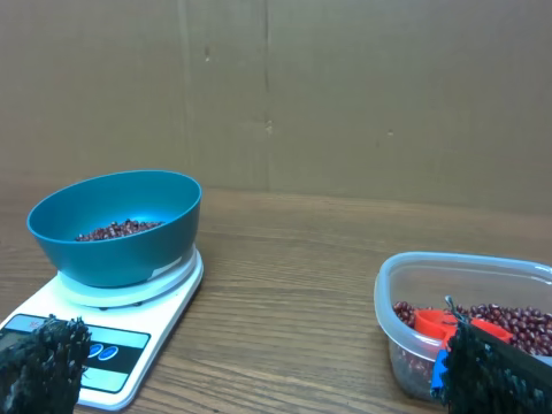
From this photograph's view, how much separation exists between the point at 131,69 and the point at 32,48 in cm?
19.8

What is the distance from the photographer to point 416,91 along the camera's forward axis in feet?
1.75

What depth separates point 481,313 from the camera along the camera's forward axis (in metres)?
0.32

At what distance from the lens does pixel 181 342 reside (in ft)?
1.12

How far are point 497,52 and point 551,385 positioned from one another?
548 mm

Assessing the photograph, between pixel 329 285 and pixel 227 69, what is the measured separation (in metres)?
0.38

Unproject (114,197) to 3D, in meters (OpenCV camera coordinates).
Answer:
(-0.194, -0.012, 0.444)

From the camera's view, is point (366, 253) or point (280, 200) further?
point (280, 200)

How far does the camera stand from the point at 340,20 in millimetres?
521

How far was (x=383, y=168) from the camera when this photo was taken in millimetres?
590

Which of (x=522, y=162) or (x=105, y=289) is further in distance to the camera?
(x=522, y=162)

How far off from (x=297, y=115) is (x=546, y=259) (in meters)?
0.39

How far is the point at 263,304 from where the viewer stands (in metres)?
0.39

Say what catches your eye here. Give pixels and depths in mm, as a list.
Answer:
- brown cardboard wall (366, 93): 552 mm

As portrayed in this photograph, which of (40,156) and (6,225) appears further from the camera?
(40,156)

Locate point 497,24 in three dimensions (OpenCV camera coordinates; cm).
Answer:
(28.6, -23.6, 48.1)

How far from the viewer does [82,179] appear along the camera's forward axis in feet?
2.38

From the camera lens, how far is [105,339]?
1.037 ft
